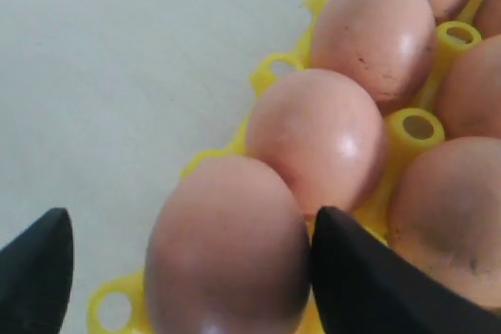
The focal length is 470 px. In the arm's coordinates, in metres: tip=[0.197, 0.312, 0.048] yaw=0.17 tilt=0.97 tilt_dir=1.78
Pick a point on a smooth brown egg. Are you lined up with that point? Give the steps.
Smooth brown egg: pixel (445, 206)
Spot straight below the gripper: (193, 239)
Gap right in the image ≈ 0.064 m
Gap up in the image ≈ 0.008 m
Image right, in the arm's axes = (cos(yaw), sin(yaw)) = (cos(0.17), sin(0.17)) = (0.986, 0.169)
Image up, in the arm's axes = (-sin(yaw), cos(yaw)) = (-0.169, 0.986)
Move = gap right × image right + gap up × image up = 0.064 × (0.986, 0.169) + 0.008 × (-0.169, 0.986) = (0.062, 0.019) m
New position = tip + move = (0.197, 0.312) + (0.062, 0.019) = (0.259, 0.331) m
Distance to move = √(0.062² + 0.019²) = 0.065 m
Lined up (within 0.02 m)? 0.065 ≥ 0.02, so no
